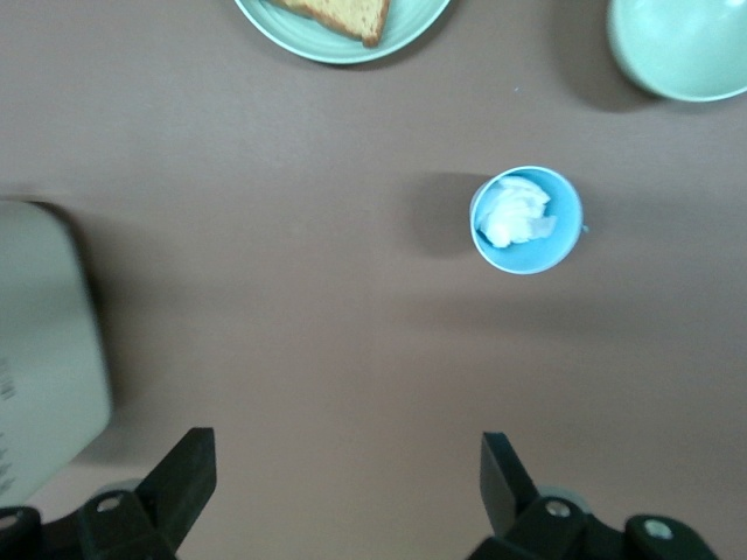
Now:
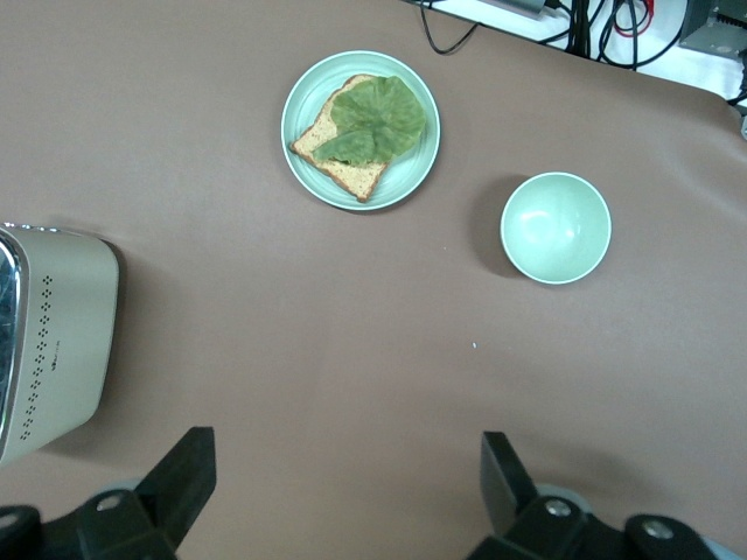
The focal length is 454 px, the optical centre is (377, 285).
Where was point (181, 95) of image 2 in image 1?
out of view
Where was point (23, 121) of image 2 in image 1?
out of view
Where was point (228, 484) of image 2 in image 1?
[292, 465]
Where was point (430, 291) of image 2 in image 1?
[504, 162]
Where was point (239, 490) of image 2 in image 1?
[308, 469]
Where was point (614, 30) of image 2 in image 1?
out of view
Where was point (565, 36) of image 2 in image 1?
out of view
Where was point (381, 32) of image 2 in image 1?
out of view
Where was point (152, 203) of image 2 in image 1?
[80, 132]
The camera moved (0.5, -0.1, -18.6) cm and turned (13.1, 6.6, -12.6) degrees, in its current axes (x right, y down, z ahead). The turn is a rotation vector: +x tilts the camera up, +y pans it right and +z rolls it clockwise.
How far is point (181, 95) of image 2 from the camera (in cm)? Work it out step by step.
Match in image 1: out of view, so can't triangulate
Estimated depth ≈ 58.4 cm
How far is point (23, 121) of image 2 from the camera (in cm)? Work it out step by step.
Match in image 1: out of view, so can't triangulate
Estimated depth ≈ 58.2 cm
